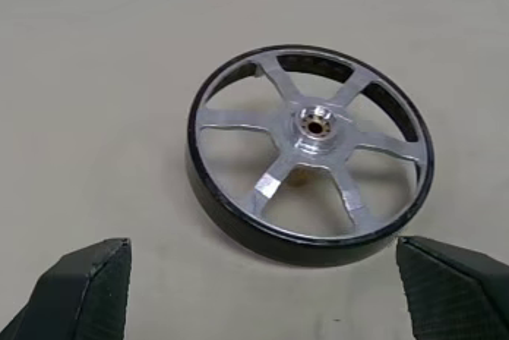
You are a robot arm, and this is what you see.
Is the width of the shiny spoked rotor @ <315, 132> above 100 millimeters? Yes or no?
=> no
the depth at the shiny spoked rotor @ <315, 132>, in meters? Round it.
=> about 0.17 meters
